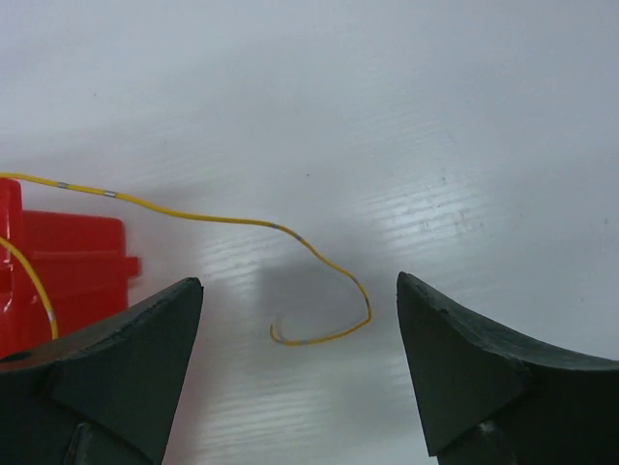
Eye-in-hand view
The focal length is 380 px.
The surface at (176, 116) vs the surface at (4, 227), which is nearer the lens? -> surface at (4, 227)
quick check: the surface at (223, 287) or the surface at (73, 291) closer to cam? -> surface at (73, 291)
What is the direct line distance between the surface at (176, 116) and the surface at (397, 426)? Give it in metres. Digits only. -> 0.204
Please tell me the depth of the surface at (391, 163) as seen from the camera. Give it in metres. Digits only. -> 0.200
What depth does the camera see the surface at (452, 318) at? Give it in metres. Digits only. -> 0.098
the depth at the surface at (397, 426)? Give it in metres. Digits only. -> 0.195
